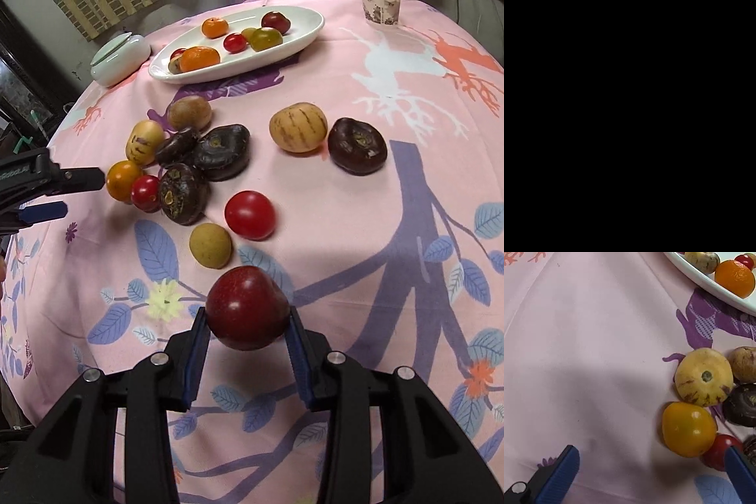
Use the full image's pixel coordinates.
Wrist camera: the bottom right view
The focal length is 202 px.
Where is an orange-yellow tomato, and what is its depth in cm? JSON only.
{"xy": [689, 429], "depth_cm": 13.3}
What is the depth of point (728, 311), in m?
0.205
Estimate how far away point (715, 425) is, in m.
0.140
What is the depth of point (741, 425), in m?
0.156
